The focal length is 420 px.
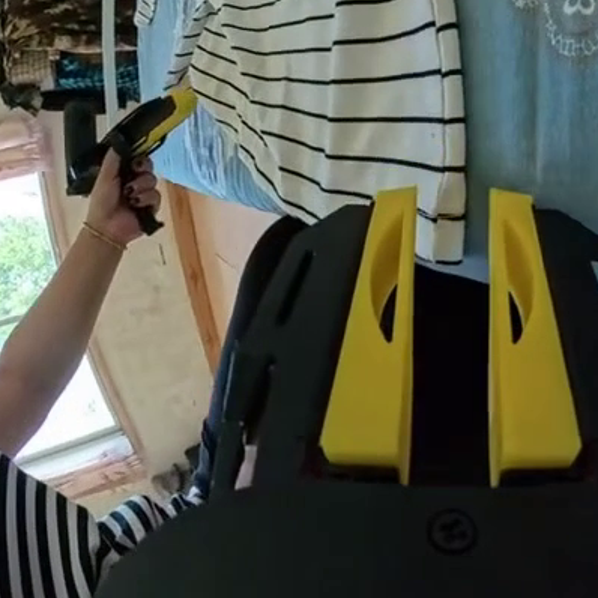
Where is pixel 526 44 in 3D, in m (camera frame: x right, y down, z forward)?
(0.098, -0.116, 0.146)

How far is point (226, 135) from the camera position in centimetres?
54.8

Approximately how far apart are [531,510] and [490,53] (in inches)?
7.89

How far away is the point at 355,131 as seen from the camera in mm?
267

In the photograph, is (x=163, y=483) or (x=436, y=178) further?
(x=163, y=483)

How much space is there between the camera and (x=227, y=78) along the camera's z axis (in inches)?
18.95

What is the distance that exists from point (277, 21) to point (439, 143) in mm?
251

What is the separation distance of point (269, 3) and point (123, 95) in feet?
9.606

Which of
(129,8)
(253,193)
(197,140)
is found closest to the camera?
(253,193)

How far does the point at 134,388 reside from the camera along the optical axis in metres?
4.136

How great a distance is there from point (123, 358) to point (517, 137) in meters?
4.259

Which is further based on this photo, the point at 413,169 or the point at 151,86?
the point at 151,86

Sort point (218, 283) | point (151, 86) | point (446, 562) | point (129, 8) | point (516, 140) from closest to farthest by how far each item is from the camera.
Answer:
1. point (446, 562)
2. point (516, 140)
3. point (151, 86)
4. point (129, 8)
5. point (218, 283)

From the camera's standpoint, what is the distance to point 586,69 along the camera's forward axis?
12.5 centimetres

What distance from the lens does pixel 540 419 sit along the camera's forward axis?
0.200 feet

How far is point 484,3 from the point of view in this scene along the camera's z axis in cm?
15.8

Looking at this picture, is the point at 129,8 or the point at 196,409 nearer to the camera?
the point at 129,8

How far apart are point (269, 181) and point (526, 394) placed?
37.2 cm

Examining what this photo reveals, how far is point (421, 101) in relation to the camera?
211 millimetres

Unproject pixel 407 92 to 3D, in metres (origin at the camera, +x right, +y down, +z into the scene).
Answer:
(0.059, -0.120, 0.219)

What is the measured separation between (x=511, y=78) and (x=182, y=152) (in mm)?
767

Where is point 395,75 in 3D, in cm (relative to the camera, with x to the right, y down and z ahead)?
(5.2, -13.3, 22.3)

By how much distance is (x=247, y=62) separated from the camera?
418mm
